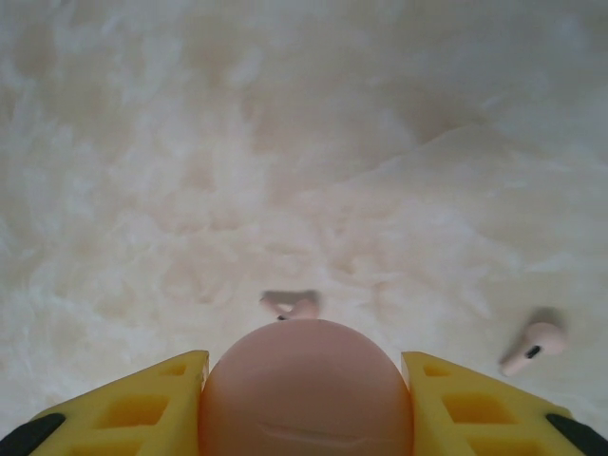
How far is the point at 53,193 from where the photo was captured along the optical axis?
24.9 cm

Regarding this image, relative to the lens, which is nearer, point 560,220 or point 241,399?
point 241,399

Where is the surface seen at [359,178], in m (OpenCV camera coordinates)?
(0.029, -0.028, 0.195)

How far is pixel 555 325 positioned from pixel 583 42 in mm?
130

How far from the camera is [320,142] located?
0.200 m

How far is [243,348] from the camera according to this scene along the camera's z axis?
8.6 cm

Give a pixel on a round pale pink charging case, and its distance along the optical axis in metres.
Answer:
(304,399), 0.077 metres

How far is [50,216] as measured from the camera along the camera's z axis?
0.251 meters

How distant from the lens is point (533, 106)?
17.2 cm

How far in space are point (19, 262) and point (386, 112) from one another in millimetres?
266

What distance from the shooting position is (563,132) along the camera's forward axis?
17.0 centimetres

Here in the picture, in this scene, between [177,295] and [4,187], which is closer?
[177,295]

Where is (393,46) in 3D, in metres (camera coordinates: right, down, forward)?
(0.045, -0.094, 0.187)

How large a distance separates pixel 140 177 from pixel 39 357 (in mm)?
152

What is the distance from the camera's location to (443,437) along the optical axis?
0.064 metres

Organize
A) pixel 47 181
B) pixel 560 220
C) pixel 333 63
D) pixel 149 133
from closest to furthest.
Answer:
1. pixel 560 220
2. pixel 333 63
3. pixel 149 133
4. pixel 47 181

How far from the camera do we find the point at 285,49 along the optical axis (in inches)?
7.96

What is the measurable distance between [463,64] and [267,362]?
6.69 inches
